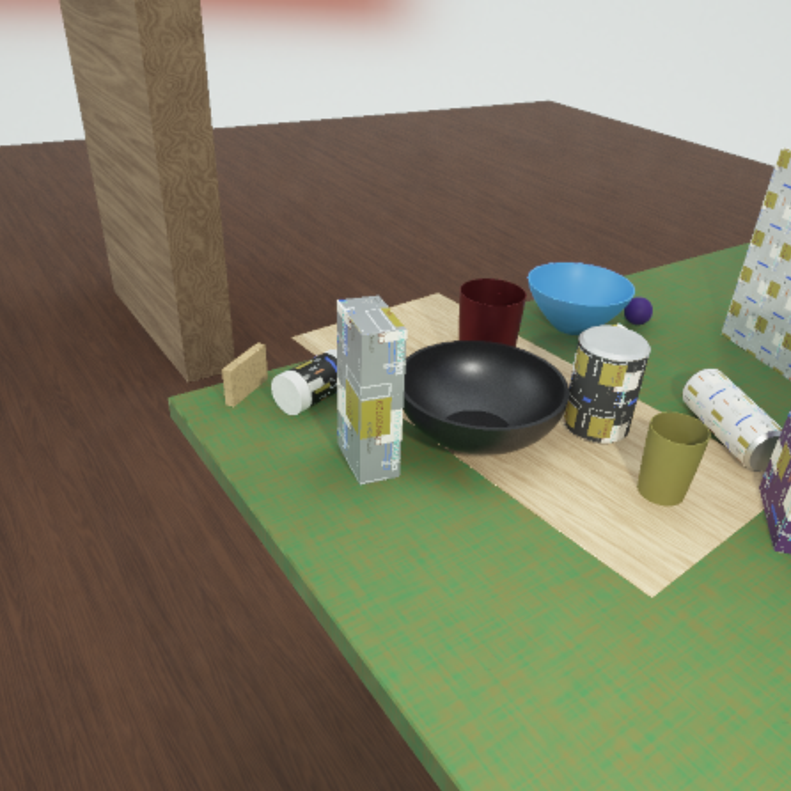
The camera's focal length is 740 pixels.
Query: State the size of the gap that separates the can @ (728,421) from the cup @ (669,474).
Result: 7.2 cm
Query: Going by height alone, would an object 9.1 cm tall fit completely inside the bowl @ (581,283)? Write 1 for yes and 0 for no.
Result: 0
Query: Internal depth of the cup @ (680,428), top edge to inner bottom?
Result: 7.1 cm
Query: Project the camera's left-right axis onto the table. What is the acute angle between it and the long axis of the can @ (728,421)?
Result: 79°
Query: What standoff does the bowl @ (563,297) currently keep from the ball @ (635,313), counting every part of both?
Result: 2.1 cm
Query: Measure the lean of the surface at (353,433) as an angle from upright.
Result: 0°
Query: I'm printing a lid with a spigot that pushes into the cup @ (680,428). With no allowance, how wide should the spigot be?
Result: 5.4 cm
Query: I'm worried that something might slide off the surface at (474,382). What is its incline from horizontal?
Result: 44°
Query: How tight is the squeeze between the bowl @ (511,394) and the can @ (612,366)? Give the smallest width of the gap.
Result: 1.0 cm
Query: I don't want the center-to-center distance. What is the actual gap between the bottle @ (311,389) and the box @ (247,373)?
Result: 3.6 cm
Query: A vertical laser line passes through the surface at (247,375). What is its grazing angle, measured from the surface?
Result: 0°
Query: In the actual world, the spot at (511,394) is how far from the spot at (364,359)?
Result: 25.0 cm
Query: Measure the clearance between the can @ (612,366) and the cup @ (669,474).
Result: 5.4 cm
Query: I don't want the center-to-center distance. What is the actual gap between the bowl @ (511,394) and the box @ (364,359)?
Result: 1.8 cm
